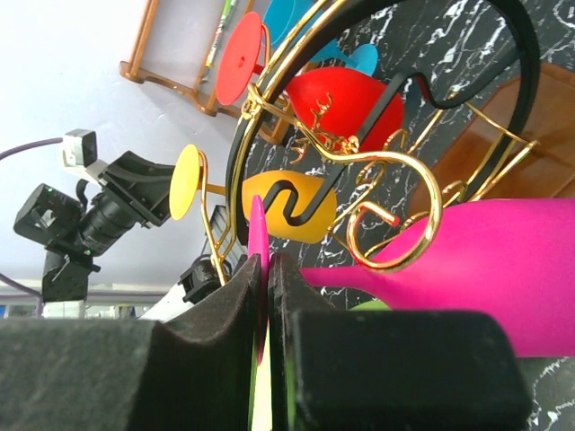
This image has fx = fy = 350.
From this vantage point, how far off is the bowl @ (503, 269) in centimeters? 15cm
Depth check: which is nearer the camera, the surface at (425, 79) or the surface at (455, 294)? the surface at (455, 294)
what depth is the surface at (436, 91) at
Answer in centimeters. 45cm
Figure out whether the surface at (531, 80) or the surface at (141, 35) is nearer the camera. the surface at (531, 80)
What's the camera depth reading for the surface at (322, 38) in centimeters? 19cm
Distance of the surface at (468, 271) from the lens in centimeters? 15cm
